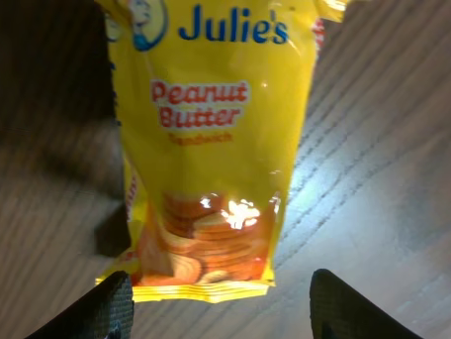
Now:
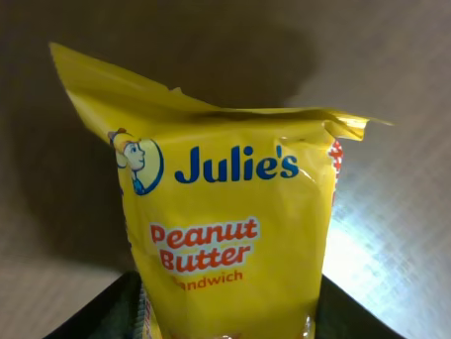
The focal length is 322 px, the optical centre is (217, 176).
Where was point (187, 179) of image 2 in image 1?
moved
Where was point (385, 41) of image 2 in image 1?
out of view
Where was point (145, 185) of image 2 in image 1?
moved
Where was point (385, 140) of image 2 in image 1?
out of view
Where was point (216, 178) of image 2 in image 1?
moved
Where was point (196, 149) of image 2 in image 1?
moved
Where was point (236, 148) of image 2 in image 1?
moved
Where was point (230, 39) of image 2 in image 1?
out of view
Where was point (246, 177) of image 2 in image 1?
moved
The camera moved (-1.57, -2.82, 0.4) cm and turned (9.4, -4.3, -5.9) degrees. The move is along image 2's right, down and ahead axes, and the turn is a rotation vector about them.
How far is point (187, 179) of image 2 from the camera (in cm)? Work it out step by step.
In image 1: it moved, so can't triangulate
Estimated depth ≈ 6.4 cm
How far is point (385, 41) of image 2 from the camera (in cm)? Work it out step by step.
In image 1: out of view, so can't triangulate
Estimated depth ≈ 8.2 cm
